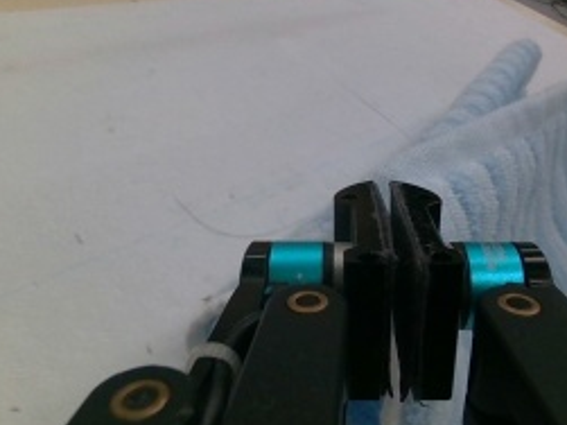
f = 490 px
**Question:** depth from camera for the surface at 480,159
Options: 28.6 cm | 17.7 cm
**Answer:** 17.7 cm

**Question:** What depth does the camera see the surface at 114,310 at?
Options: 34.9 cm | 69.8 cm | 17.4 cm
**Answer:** 17.4 cm

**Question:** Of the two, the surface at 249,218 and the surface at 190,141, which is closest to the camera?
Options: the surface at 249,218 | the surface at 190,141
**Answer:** the surface at 249,218

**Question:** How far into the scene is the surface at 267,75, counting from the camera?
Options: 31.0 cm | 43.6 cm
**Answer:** 31.0 cm

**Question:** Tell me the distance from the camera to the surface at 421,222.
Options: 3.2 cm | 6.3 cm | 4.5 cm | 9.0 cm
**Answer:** 9.0 cm

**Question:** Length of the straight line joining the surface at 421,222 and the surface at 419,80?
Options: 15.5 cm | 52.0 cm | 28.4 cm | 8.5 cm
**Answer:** 28.4 cm

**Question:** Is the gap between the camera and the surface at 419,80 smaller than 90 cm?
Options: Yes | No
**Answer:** Yes

